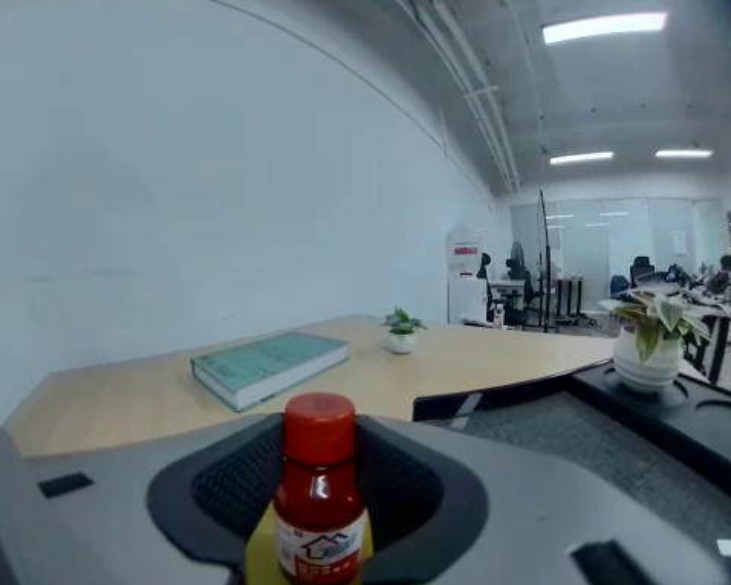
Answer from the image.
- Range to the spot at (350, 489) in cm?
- 8.9cm
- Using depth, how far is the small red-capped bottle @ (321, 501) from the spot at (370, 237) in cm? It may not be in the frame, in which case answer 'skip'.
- 116.3cm
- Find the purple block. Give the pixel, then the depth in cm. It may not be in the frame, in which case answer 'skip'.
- skip
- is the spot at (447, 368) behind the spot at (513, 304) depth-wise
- no
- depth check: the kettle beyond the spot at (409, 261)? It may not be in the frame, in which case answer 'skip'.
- skip
